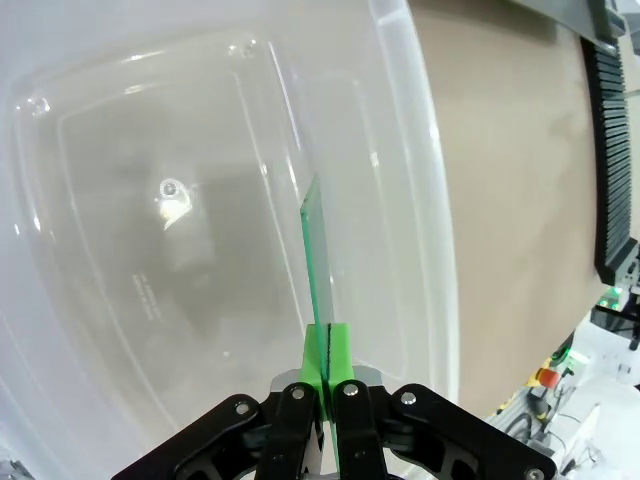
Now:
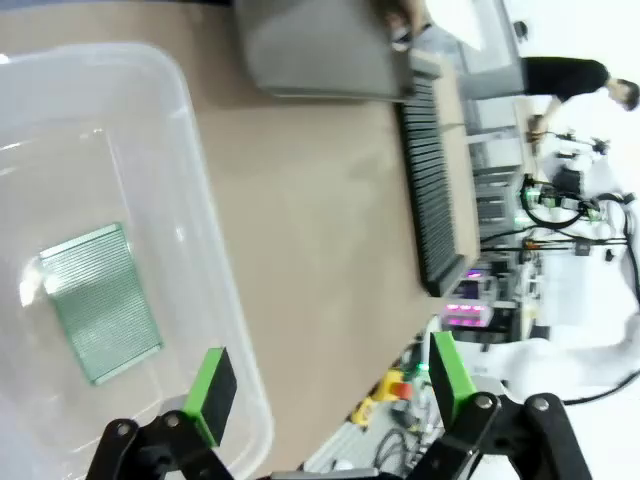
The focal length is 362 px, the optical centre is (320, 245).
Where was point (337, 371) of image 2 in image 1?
[503, 358]
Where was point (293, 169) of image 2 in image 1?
[494, 117]
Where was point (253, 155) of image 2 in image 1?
[453, 94]
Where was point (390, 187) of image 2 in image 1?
[582, 151]
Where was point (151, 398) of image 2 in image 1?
hidden
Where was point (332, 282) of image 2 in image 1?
[520, 256]
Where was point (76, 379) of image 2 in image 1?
[211, 359]
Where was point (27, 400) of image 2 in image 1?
[142, 381]
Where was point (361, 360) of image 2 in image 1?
[527, 347]
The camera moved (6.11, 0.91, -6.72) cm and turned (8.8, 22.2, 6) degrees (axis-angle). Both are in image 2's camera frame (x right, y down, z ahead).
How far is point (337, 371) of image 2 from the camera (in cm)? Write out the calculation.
Match in image 1: (503, 358)
Lens distortion: too large to triangulate
Depth ≈ 51.8 cm
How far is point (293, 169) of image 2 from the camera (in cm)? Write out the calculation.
Match in image 1: (494, 117)
Lens distortion: too large to triangulate
Depth ≈ 44.7 cm
